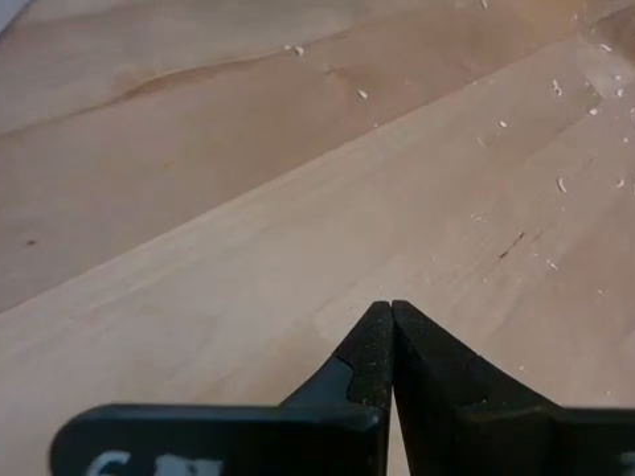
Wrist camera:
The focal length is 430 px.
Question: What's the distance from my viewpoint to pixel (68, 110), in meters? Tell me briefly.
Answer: Measured from the camera, pixel (68, 110) is 0.141 m away.

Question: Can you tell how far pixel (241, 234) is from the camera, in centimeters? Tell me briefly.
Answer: The camera sees pixel (241, 234) at a depth of 14.5 cm.

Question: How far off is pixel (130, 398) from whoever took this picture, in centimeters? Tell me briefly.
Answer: The depth of pixel (130, 398) is 11.8 cm.

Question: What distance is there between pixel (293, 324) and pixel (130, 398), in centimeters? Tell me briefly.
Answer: Going straight from pixel (293, 324) to pixel (130, 398) covers 5.0 cm.

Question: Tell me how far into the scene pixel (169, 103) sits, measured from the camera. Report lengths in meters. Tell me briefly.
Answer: Seen from the camera, pixel (169, 103) lies at a depth of 0.154 m.

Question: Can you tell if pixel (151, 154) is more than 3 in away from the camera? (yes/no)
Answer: yes

